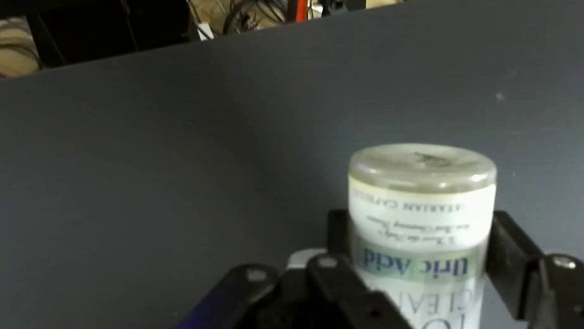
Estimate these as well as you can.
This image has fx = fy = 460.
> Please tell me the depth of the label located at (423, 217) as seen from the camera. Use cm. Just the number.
13.5
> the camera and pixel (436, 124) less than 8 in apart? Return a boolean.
False
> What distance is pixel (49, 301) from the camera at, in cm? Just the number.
27.9
